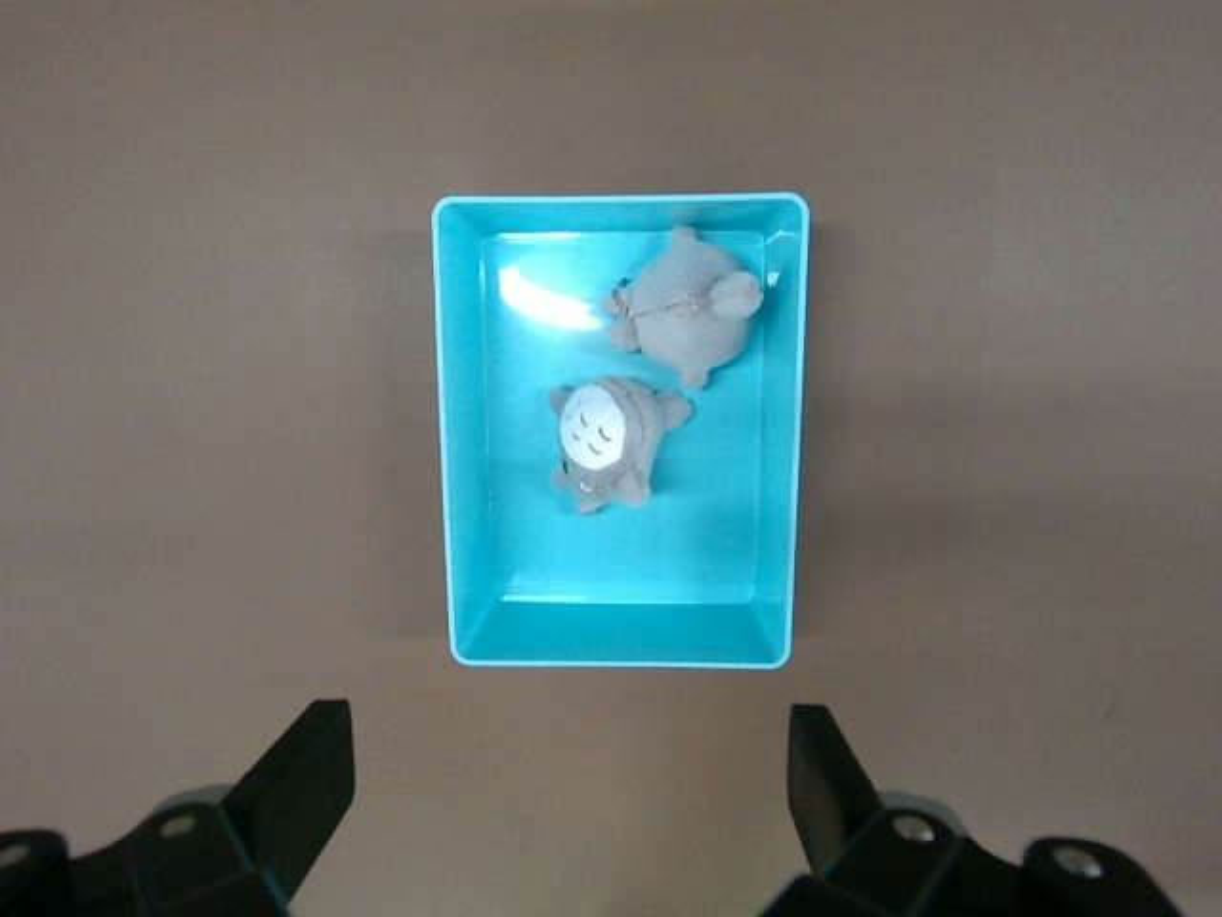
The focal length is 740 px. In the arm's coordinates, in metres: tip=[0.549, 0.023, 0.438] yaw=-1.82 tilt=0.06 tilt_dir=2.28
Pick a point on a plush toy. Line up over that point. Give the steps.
Plush toy: at (613, 421)
Going straight down, the gripper lands at: (621, 482)
Gap right in the picture ≈ -0.005 m
Gap up in the picture ≈ 0.043 m
Picture right, in the arm's axes = (cos(yaw), sin(yaw)) = (cos(-1.82), sin(-1.82)) = (-0.247, -0.969)
Picture up, in the arm's axes = (-sin(yaw), cos(yaw)) = (0.969, -0.247)
Move = gap right · picture right + gap up · picture up = -0.005 · (-0.247, -0.969) + 0.043 · (0.969, -0.247) = (0.043, -0.006) m
Goal = tip + move = (0.549, 0.023) + (0.043, -0.006) = (0.592, 0.017) m
Distance to move = √(0.043² + (-0.006)²) = 0.043 m
Lined up to begin with (within 0.02 m)? 0.043 ≥ 0.02, so no
